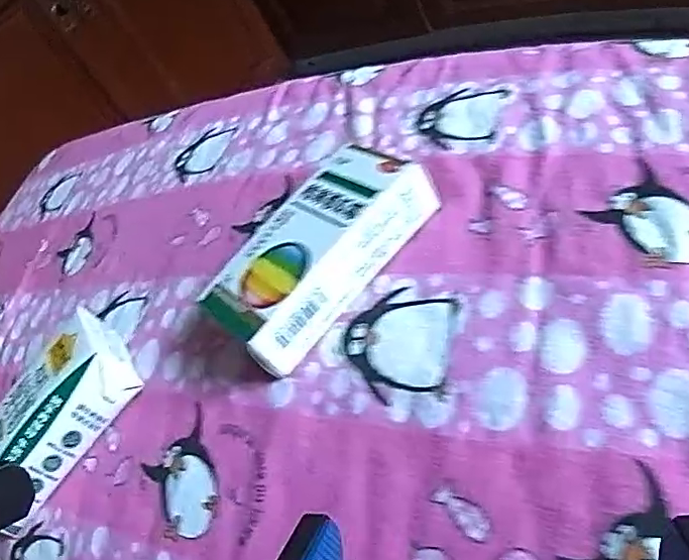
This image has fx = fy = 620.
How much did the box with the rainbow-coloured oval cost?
I can't tell its price from the photo.

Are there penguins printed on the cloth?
Yes, the cloth has penguins printed on it.

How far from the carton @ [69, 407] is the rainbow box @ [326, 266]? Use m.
About 0.146 m.

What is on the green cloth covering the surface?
The cloth is pink and white, not green; two boxes lie on it.

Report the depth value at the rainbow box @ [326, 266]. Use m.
Estimated at 0.255 m.

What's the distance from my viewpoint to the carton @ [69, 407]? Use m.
Around 0.280 m.

